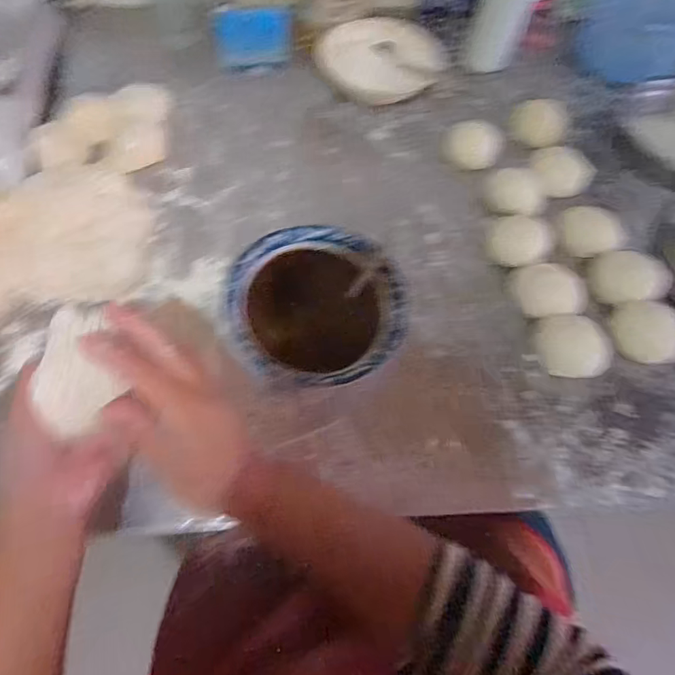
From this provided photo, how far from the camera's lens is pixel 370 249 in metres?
0.51

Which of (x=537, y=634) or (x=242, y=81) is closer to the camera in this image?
(x=537, y=634)

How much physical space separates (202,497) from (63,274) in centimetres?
33.5

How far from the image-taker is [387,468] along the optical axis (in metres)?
0.48

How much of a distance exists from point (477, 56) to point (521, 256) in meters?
0.36

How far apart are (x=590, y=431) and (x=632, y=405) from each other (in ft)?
0.18

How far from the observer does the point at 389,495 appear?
47.1cm

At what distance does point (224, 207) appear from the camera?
1.872ft

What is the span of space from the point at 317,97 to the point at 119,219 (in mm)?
337

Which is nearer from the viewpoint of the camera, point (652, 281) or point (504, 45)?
point (652, 281)

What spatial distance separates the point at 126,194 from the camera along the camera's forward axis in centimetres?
54.6

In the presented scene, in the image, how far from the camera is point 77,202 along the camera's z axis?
20.56 inches

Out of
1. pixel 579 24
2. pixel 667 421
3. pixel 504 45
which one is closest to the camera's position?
pixel 667 421

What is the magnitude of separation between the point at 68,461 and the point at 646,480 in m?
0.50

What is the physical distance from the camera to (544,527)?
664 mm

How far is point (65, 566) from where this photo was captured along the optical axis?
0.32 meters

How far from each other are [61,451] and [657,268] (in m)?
0.61

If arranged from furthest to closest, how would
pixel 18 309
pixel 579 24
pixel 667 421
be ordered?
pixel 579 24, pixel 667 421, pixel 18 309

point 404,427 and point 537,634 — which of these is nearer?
point 537,634

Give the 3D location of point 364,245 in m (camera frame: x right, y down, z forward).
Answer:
(0.026, -0.100, 0.505)

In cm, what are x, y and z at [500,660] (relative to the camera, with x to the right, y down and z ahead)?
(8.7, 17.4, 30.6)

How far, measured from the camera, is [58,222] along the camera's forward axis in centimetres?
50.8

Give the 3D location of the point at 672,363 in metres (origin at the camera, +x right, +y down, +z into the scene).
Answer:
(0.334, 0.019, 0.543)
